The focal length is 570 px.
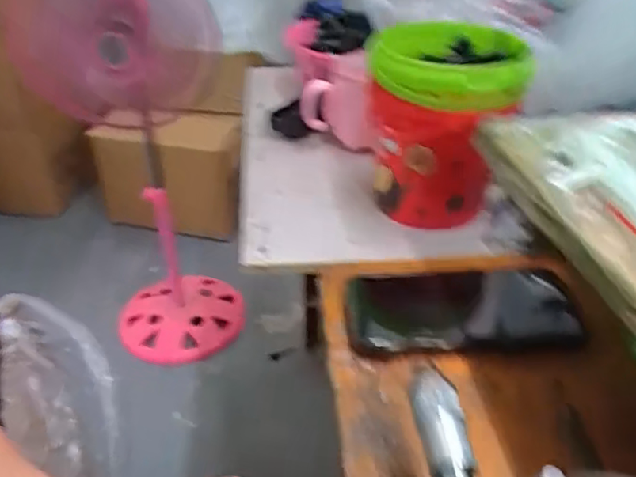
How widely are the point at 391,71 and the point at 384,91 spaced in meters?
0.02

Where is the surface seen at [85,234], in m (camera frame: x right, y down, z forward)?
(-0.729, -0.012, 1.777)

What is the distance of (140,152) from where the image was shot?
4.918 ft

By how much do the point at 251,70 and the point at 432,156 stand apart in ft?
1.56

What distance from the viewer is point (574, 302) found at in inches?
18.62

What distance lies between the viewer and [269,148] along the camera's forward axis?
67.1 centimetres

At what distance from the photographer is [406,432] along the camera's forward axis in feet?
1.12

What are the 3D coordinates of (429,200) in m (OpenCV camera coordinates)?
(0.101, -0.034, 0.510)

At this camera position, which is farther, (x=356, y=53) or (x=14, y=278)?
(x=14, y=278)

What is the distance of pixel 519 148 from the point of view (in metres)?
0.34

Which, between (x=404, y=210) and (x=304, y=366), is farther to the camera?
(x=304, y=366)

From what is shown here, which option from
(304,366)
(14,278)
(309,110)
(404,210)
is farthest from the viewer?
(14,278)

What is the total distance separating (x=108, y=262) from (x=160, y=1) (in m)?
0.97

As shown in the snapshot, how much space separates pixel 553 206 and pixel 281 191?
13.19 inches

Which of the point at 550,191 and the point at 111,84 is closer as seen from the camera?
the point at 550,191

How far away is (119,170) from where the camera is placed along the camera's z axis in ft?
5.24

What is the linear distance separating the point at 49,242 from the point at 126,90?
0.95 metres

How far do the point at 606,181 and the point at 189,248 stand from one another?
1553mm

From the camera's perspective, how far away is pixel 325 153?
2.141ft

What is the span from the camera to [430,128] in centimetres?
45.6

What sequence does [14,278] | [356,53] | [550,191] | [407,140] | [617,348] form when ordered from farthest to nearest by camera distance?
[14,278] > [356,53] > [407,140] > [617,348] > [550,191]

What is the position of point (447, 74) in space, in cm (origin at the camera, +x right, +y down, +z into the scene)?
(9.7, -12.3, 42.5)

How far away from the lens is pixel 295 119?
675 mm
